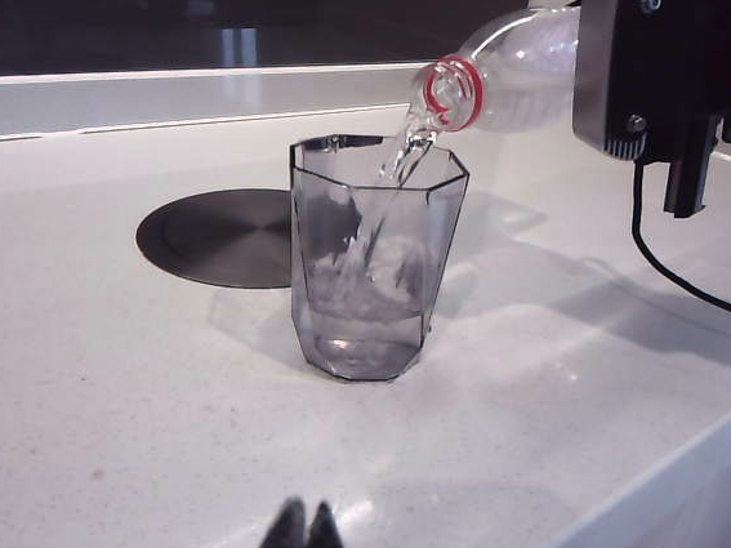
What's the depth of the spot at pixel <527, 442> in this frame? Reply in plain English. -> In this image, the depth of the spot at pixel <527, 442> is roughly 0.258 meters.
distance from the spot at pixel <164, 21> to the spot at pixel <213, 21>? Reply in plain English. -> The spot at pixel <213, 21> lies at a distance from the spot at pixel <164, 21> of about 0.056 meters.
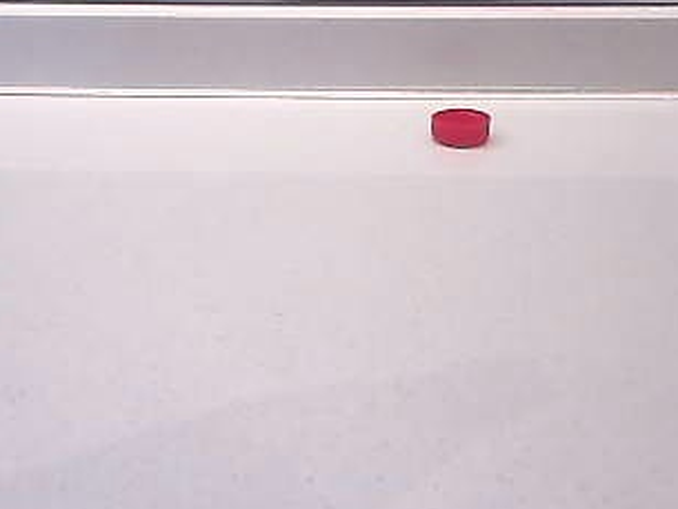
What's the depth of the spot at pixel <494, 318> in this frame? Reply in plain English. -> In this image, the depth of the spot at pixel <494, 318> is roughly 0.392 meters.
distance from the spot at pixel <494, 318> to the spot at pixel <619, 367>? Reply in plain English. -> The spot at pixel <619, 367> lies at a distance from the spot at pixel <494, 318> of about 0.052 meters.
